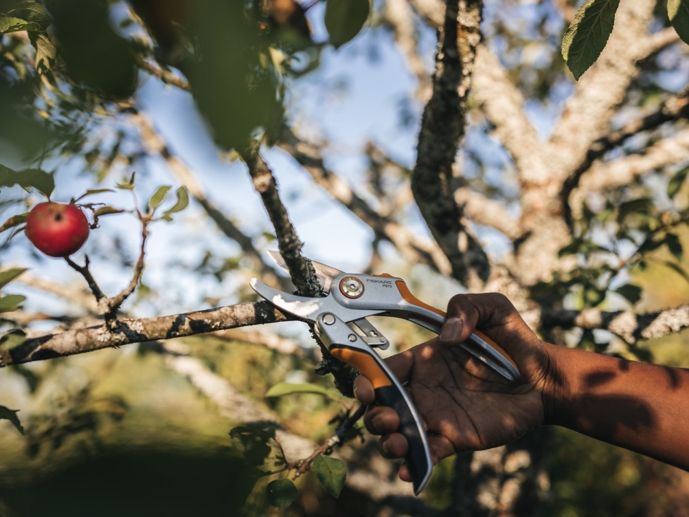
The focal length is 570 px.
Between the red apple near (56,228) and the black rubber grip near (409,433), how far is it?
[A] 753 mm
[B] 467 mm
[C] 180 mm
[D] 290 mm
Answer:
[D]
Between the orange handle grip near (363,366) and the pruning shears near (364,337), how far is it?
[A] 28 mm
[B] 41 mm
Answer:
[A]
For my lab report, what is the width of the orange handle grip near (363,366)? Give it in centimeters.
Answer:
1.5 cm.
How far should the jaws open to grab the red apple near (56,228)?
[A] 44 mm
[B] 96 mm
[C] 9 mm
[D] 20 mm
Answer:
[A]
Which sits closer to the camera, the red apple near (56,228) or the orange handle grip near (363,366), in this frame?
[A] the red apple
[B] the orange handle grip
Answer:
[A]
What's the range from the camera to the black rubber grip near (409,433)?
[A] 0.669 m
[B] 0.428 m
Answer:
[B]
